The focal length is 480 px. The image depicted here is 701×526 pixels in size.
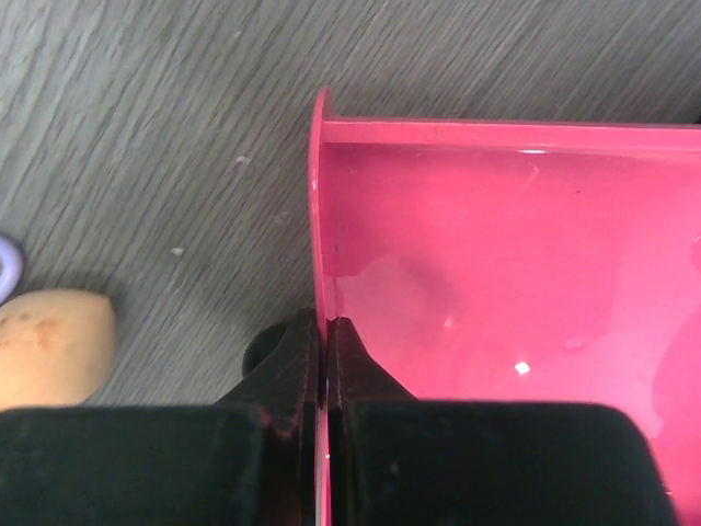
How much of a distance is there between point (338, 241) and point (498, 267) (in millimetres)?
57

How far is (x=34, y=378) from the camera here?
113 millimetres

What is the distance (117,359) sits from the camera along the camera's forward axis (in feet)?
0.508

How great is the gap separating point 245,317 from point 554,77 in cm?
13.4

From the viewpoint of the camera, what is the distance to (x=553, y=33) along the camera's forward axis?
15.4cm

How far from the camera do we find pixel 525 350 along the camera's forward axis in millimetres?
186

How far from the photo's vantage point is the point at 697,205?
15.9 cm

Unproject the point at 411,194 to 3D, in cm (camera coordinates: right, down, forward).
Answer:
(1.9, -2.1, 15.0)

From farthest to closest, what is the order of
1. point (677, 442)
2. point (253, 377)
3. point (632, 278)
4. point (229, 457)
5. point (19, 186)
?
point (677, 442) → point (632, 278) → point (19, 186) → point (253, 377) → point (229, 457)

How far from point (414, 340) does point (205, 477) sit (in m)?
0.155

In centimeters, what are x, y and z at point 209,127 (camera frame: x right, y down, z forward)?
(-3.9, -3.7, 12.9)

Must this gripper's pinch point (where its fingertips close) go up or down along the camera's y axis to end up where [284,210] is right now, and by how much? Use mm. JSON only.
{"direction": "up", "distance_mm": 36}

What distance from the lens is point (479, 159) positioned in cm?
14.6

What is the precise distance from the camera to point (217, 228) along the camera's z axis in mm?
145

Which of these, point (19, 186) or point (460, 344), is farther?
point (460, 344)

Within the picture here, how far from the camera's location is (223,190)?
140mm

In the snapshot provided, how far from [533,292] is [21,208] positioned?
0.535 ft

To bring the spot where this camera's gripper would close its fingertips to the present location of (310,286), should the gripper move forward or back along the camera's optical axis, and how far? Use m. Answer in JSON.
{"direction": "forward", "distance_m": 0.021}

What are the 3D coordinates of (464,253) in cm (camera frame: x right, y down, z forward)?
(3.9, -0.3, 16.3)

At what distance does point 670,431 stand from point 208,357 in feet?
0.651

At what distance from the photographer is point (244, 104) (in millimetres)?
130

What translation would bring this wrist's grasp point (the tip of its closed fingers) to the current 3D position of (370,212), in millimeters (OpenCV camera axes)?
(15, -36, 3)

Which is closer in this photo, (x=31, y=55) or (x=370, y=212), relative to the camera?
(x=31, y=55)

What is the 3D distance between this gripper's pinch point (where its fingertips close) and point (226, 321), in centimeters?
3.8

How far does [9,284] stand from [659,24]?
0.733ft

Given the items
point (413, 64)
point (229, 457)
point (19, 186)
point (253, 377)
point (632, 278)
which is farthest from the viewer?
point (632, 278)
